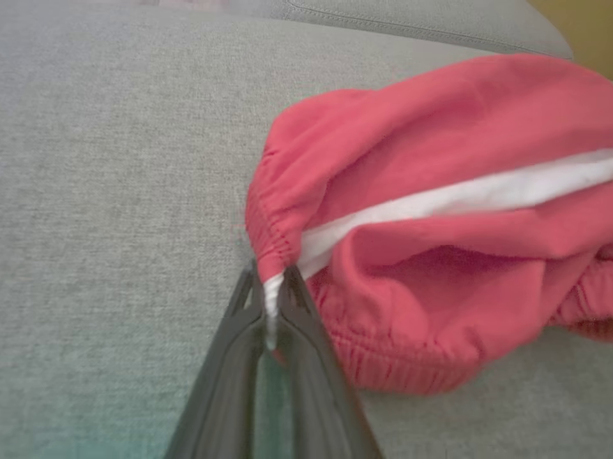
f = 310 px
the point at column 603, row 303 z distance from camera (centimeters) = 10.7
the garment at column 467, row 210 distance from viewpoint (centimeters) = 11.0
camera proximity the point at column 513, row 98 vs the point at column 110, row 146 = point at column 110, row 146
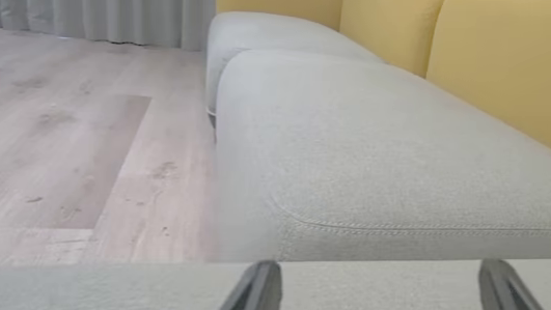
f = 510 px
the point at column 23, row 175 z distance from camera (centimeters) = 138.6
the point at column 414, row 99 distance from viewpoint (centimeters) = 101.2
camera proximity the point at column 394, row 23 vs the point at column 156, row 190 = point at column 156, row 190
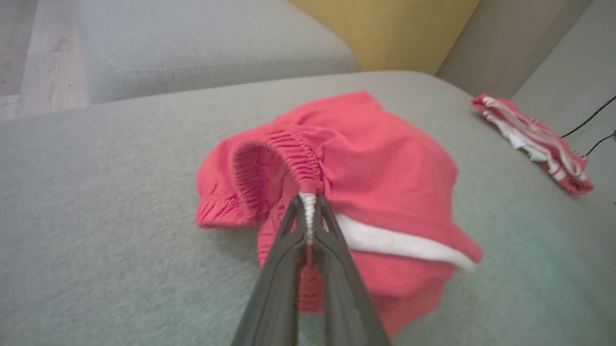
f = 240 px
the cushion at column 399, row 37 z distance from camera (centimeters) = 56.5
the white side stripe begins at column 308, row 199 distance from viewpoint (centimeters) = 9.4
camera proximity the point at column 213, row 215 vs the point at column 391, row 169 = point at column 391, row 169
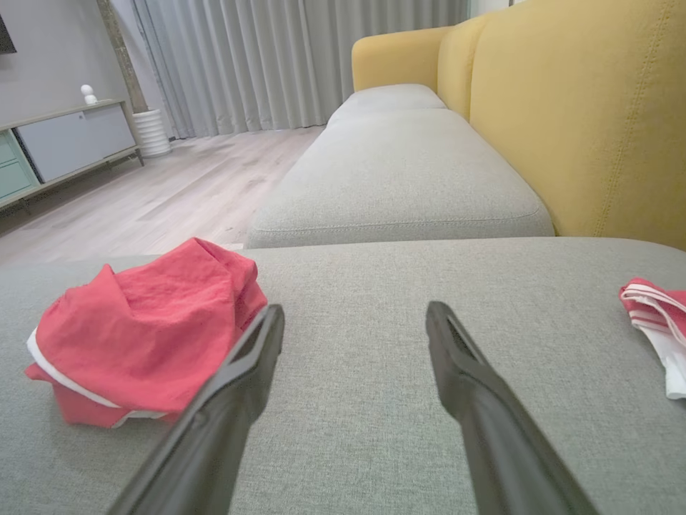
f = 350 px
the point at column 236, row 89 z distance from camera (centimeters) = 349.5
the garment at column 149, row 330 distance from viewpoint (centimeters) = 21.6
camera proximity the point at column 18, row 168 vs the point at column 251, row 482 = point at column 251, row 482
